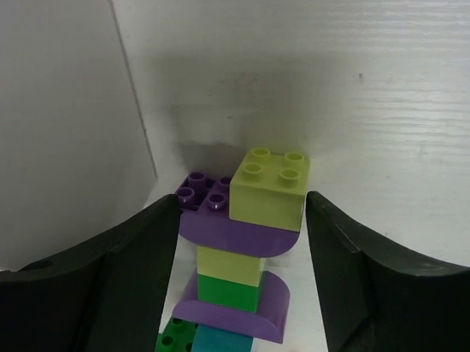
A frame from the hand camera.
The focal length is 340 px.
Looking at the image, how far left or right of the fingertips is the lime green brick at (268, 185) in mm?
right 11mm

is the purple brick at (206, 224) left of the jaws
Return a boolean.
true

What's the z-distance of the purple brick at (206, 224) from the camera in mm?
142mm

